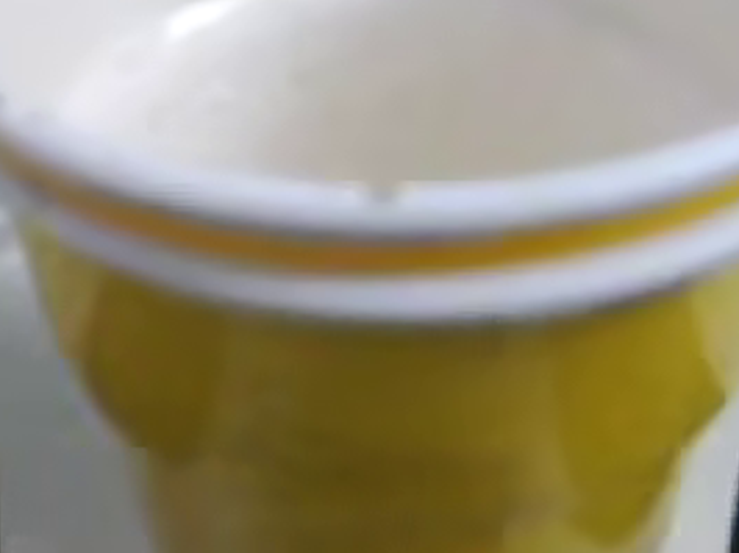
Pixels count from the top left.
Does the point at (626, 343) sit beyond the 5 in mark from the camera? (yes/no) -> No
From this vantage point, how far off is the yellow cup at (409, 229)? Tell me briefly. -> The yellow cup at (409, 229) is at a depth of 2.9 in.
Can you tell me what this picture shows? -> It is a blurry close-up of a yellow cup with a white rim, an orange-yellow stripe around it and a pale interior.
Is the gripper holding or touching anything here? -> No gripper is visible
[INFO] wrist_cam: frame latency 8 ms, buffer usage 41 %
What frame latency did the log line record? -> 8 ms
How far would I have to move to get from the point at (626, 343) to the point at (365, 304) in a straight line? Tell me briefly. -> The distance of the point at (626, 343) from the point at (365, 304) is about 0.8 in.
